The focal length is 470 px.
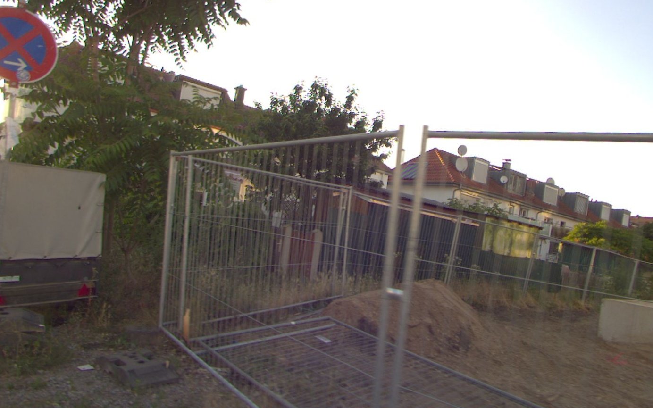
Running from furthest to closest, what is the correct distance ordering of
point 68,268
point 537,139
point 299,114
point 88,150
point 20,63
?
point 299,114
point 88,150
point 68,268
point 20,63
point 537,139

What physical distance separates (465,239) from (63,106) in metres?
10.2

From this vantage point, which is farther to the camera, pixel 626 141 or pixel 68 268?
pixel 68 268

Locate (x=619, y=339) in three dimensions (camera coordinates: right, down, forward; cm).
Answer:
(530, 236, 805)

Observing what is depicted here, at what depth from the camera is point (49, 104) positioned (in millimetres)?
5370

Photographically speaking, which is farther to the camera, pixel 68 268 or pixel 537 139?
pixel 68 268

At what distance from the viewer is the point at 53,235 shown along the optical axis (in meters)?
4.82

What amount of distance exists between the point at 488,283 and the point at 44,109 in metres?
9.69

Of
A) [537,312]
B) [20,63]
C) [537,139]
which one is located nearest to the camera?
[537,139]

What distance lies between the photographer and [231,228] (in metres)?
8.50

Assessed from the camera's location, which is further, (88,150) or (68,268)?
(88,150)

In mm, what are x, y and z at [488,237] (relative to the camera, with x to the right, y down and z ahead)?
(4860, 951, 13661)

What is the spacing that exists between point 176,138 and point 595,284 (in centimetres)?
1740

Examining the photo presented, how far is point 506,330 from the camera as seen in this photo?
28.0 feet

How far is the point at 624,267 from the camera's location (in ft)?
63.4

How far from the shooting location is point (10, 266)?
4.50m

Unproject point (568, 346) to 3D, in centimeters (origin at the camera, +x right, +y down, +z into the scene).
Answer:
(425, 240, 784)

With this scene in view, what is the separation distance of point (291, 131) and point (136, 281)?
5878 mm

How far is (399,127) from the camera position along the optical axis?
2.23 meters

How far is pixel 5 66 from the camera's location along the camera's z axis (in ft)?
13.3

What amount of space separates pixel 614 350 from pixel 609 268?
1260cm

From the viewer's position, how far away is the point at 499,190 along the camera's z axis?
36.9 meters

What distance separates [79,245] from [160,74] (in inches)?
84.6
